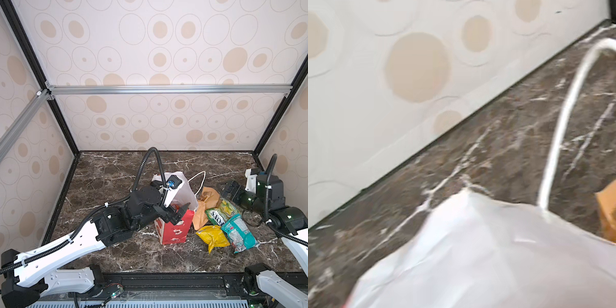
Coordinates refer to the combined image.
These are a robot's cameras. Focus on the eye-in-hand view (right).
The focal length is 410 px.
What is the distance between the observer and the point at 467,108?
768 millimetres

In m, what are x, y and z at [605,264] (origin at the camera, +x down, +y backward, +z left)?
(0.065, -0.240, -0.087)

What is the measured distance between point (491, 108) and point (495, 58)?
0.09 metres

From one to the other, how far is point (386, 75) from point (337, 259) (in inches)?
9.94

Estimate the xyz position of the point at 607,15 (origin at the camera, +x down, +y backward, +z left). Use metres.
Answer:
(-0.284, -0.851, -0.309)

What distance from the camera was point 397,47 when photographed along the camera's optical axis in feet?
2.22

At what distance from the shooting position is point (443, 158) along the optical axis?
2.272 ft

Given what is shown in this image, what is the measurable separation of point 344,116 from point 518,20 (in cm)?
32.0

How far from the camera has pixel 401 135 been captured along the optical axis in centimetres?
73.7

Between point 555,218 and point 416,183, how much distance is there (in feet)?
1.49

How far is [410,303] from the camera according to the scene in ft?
0.96

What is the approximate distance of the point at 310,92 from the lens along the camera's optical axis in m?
0.65

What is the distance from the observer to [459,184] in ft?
2.10

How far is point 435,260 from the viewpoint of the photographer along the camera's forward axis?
0.958 feet

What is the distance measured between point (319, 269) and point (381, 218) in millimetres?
92

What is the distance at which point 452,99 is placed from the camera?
758mm

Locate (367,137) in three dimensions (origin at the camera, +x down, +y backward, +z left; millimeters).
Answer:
(-23, -712, 130)
